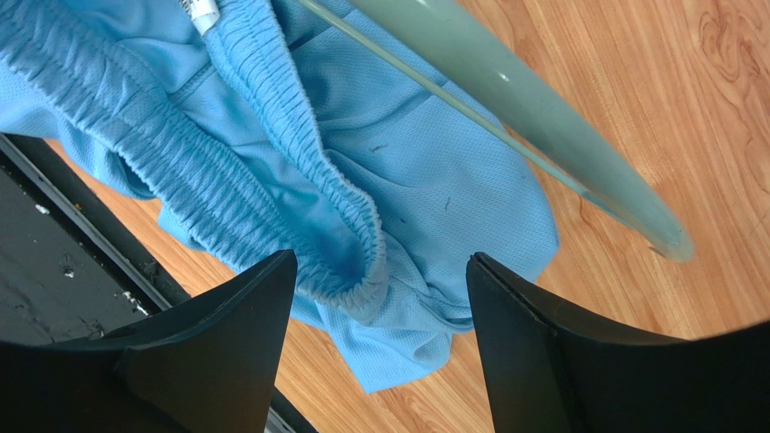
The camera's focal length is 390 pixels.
From the hand's current position, the fabric at 252,122 is to the left.
The fabric at 252,122 lies at roughly 20.1 cm from the camera.
